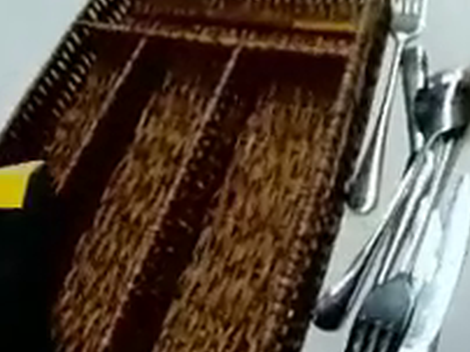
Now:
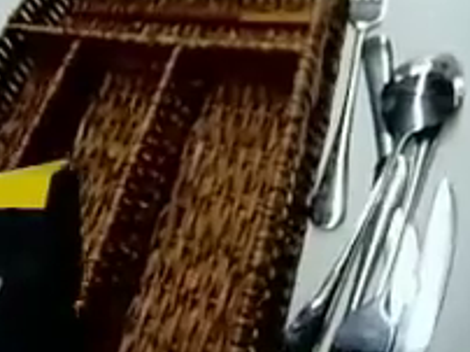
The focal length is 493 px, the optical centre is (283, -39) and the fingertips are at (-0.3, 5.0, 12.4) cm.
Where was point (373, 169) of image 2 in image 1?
[405, 162]
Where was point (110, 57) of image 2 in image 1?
[171, 55]
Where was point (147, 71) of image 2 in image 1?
[207, 68]
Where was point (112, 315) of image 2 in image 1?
[164, 283]
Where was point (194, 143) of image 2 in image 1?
[247, 135]
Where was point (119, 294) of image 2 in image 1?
[173, 264]
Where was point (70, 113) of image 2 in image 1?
[133, 103]
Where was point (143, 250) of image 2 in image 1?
[197, 226]
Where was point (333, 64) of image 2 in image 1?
[375, 69]
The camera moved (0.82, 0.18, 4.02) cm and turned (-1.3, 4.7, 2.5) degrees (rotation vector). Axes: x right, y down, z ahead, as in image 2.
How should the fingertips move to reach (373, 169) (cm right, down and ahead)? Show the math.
Same point in image 1: (405, 162)
Lens distortion: too large to triangulate
Depth ≈ 24.8 cm
Right of the camera ≈ 4.9 cm
Down from the camera ≈ 11.2 cm
Offset = (right, down, depth) - fingertips = (4.9, 11.2, 24.8) - (-0.3, 5.0, 12.4) = (5.2, 6.2, 12.4) cm
Between the fingers? no
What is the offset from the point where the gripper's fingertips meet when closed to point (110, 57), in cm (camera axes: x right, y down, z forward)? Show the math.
Same point in image 1: (171, 55)
Lens distortion: too large to triangulate
Depth ≈ 32.6 cm
Right of the camera ≈ -12.2 cm
Down from the camera ≈ 6.7 cm
Offset = (right, down, depth) - fingertips = (-12.2, 6.7, 32.6) - (-0.3, 5.0, 12.4) = (-11.9, 1.7, 20.2) cm
Between the fingers? no
